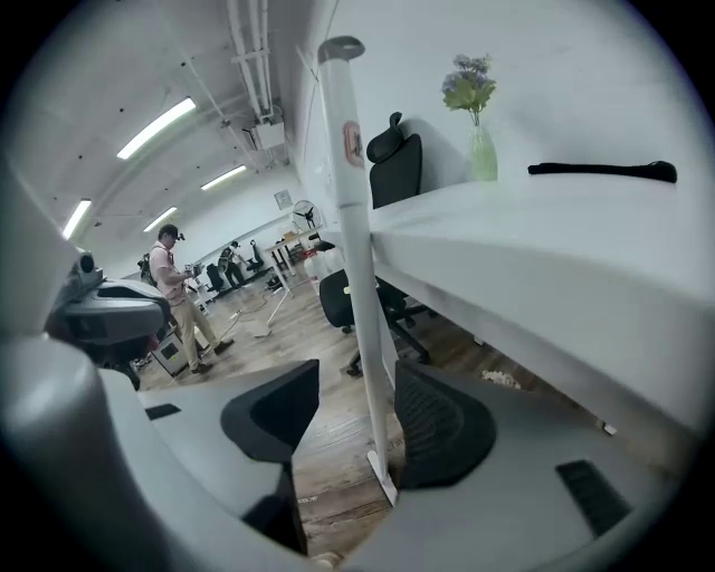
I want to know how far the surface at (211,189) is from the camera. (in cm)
396.6 cm
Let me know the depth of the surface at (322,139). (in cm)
166.9 cm
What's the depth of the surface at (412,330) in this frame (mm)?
1067 mm
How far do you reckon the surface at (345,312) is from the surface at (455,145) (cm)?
78.7 cm
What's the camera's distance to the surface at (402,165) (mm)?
651 mm
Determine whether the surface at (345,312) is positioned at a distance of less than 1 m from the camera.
Yes
